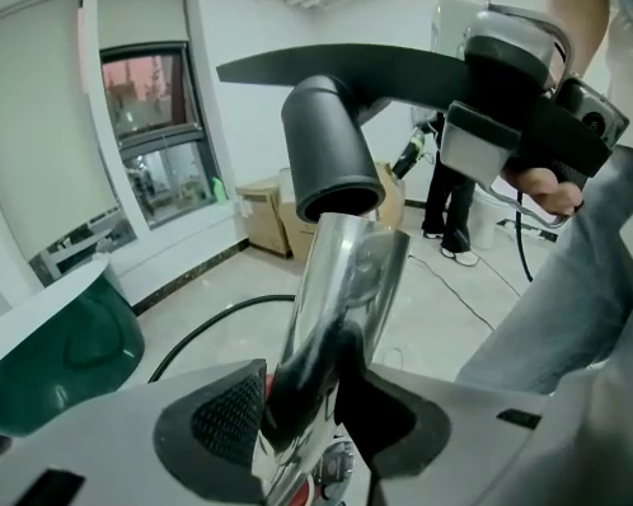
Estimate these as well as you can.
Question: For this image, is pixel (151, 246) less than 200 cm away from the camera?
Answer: Yes

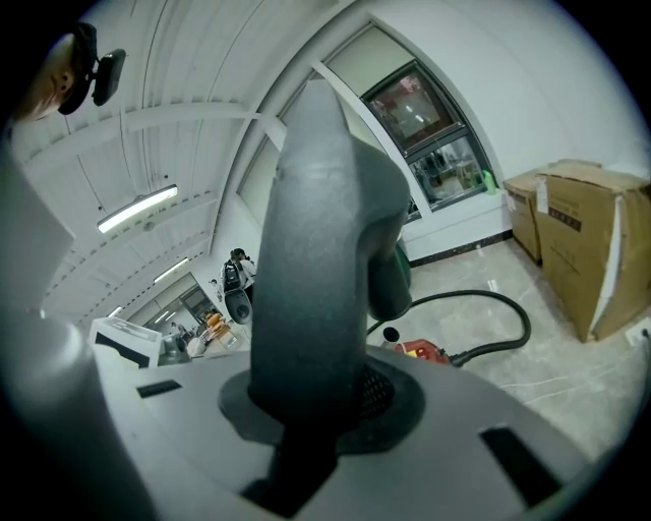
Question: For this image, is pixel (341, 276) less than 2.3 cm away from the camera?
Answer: No

